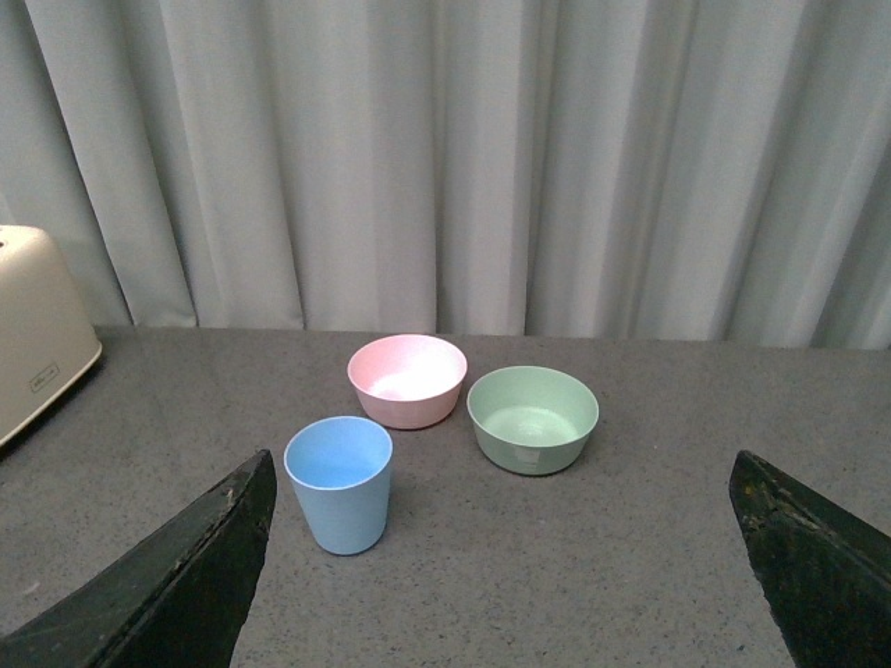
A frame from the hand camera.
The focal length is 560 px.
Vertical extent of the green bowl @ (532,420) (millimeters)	45
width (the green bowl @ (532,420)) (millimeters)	113
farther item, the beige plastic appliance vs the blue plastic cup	beige plastic appliance
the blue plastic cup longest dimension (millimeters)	102
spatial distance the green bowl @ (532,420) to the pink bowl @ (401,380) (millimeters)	153
